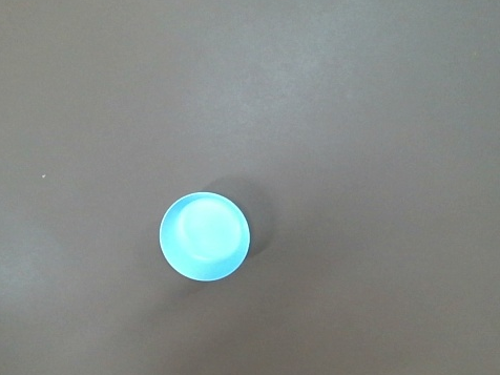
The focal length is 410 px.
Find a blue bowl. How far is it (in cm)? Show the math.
Location: (204, 233)
Endpoints: (160, 236), (249, 236)
Size in the image = 249 - 160 = 89 px
True size: about 12.1 cm
Distance = focal length * true size / size in the image = 410 * 12.1 / 89 = 55.7 cm
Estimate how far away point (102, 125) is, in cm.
55.5
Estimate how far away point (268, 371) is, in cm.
62.3
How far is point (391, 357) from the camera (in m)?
0.602
